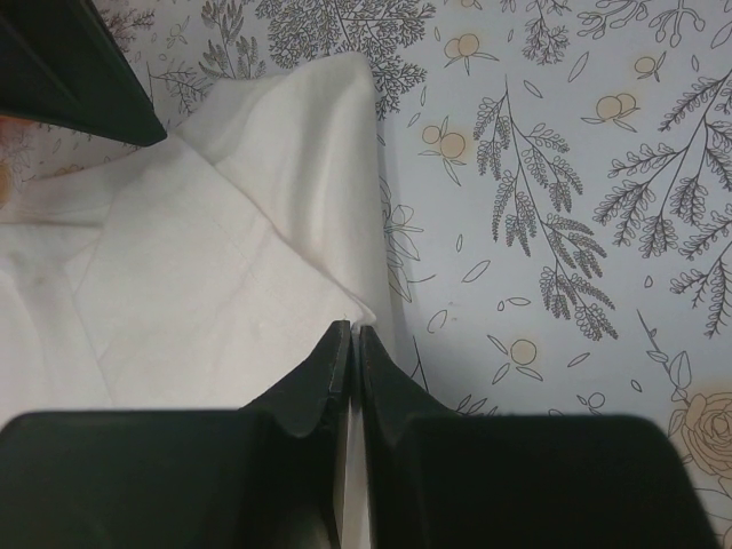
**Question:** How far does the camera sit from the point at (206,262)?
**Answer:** 199 millimetres.

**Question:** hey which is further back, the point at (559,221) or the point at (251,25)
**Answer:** The point at (251,25).

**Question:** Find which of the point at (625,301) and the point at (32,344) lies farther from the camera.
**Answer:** The point at (32,344).

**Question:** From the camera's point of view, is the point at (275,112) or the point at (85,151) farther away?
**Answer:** The point at (85,151).

